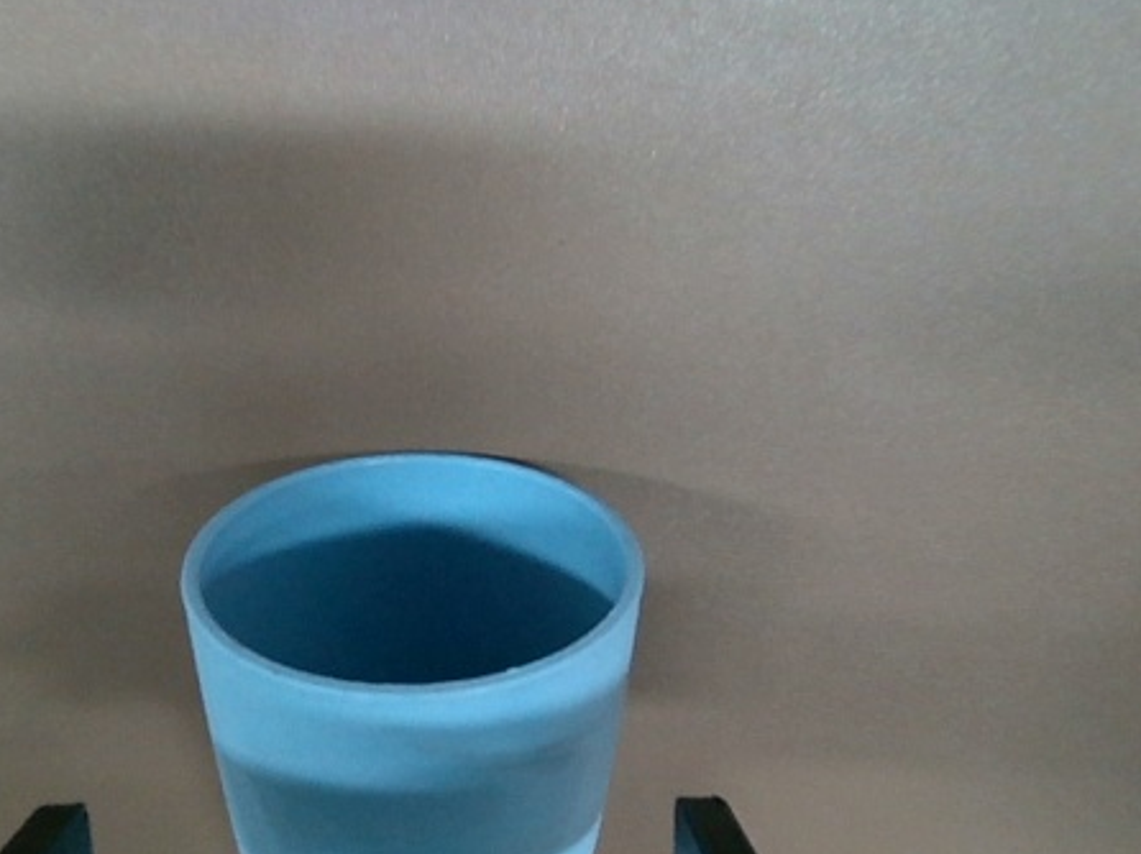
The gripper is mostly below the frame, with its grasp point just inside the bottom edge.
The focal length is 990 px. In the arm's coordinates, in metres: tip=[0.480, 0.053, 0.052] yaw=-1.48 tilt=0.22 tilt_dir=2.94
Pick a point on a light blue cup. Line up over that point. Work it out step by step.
Light blue cup: pixel (413, 622)
Spot straight below the gripper: (388, 808)
Offset right in the picture ≈ -0.002 m
Offset up in the picture ≈ 0.005 m
Picture right, in the arm's axes = (cos(yaw), sin(yaw)) = (cos(-1.48), sin(-1.48)) = (0.091, -0.996)
Picture up, in the arm's axes = (-sin(yaw), cos(yaw)) = (0.996, 0.091)
Move = offset right × picture right + offset up × picture up = -0.002 × (0.091, -0.996) + 0.005 × (0.996, 0.091) = (0.005, 0.002) m
New position = tip + move = (0.480, 0.053) + (0.005, 0.002) = (0.485, 0.055) m
Distance to move = √(0.005² + 0.002²) = 0.005 m
Lined up to begin with (within 0.02 m)? 0.005 < 0.02, so yes
